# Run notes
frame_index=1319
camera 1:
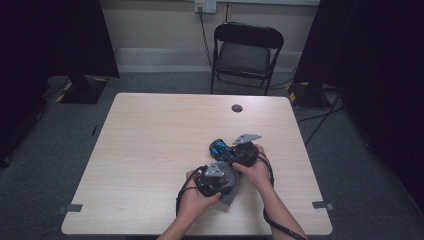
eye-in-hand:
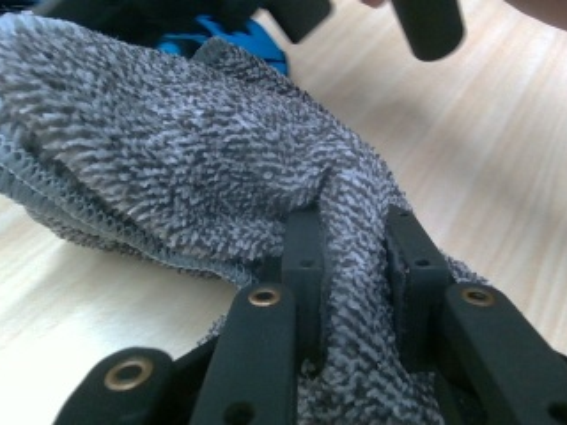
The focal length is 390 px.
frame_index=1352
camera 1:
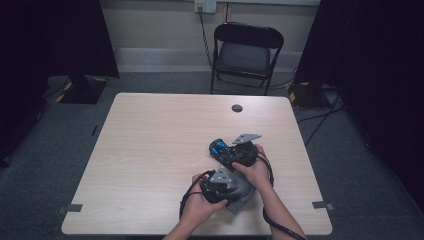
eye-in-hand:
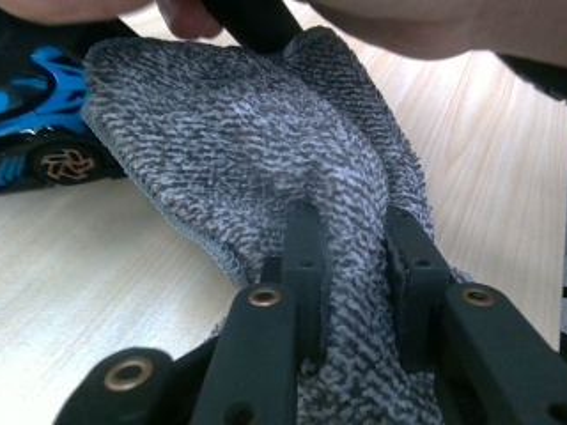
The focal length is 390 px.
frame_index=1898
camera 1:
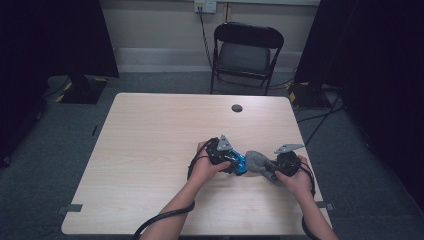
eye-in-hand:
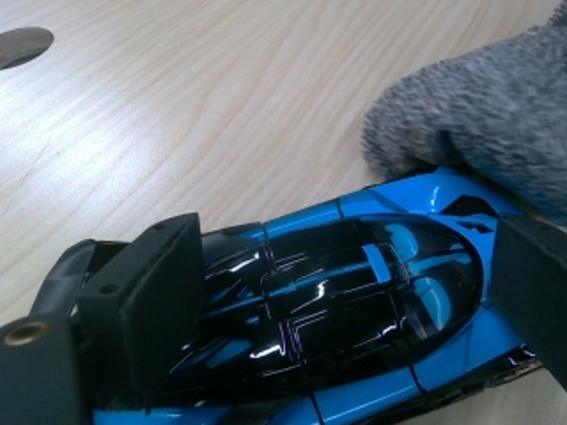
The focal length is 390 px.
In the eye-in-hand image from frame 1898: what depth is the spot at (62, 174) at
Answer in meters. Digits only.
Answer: 0.179
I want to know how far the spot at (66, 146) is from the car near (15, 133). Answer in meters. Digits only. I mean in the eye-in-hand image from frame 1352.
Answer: 0.015
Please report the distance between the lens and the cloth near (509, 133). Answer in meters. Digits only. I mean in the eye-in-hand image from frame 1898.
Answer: 0.112
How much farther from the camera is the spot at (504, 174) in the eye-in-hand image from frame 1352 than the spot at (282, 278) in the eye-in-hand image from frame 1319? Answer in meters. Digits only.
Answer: 0.134
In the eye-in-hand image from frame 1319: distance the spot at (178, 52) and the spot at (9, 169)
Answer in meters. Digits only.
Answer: 0.083
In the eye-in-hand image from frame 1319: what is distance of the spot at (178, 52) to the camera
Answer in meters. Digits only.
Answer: 0.140
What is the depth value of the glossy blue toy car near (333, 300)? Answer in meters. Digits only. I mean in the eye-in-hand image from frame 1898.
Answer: 0.095
